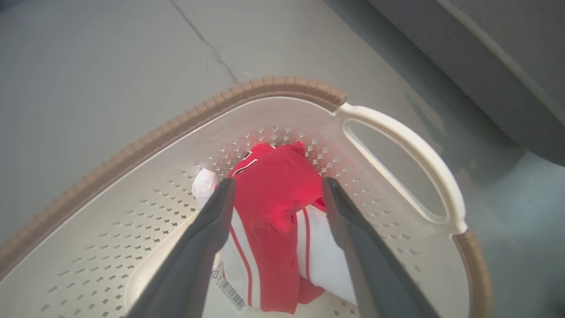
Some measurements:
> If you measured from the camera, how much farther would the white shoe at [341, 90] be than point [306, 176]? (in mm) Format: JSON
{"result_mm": null}
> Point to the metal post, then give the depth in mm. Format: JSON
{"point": null, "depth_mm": null}
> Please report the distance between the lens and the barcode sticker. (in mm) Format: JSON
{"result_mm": 251}
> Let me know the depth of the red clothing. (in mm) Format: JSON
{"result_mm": 178}
